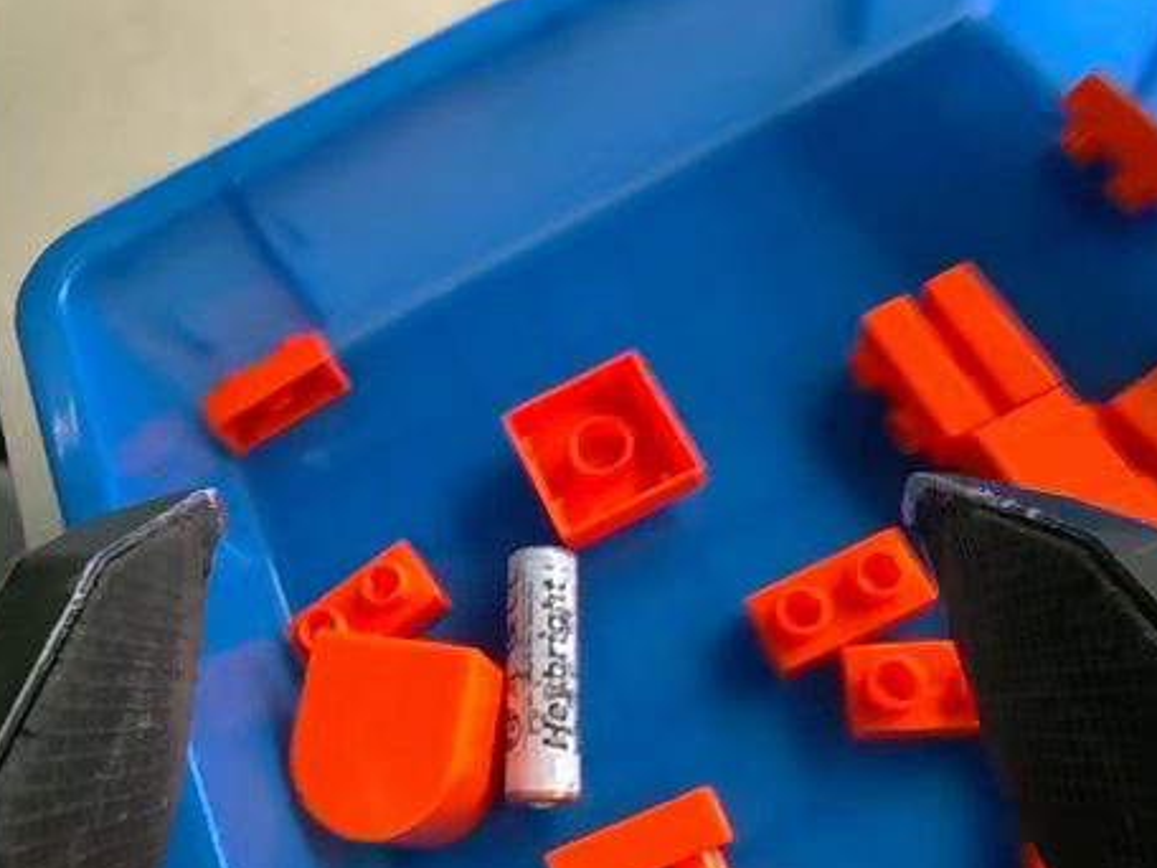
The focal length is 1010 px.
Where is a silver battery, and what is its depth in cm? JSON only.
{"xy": [539, 742], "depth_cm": 17.7}
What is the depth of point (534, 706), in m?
0.180
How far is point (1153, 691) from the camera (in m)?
0.066
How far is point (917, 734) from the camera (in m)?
0.170
